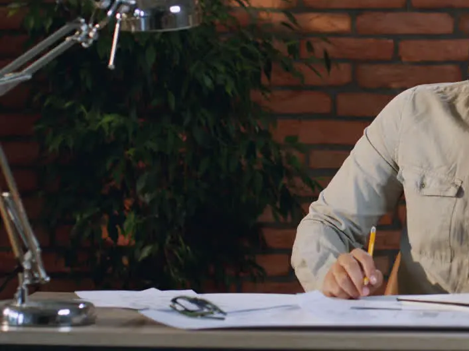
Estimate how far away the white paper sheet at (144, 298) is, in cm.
435.9
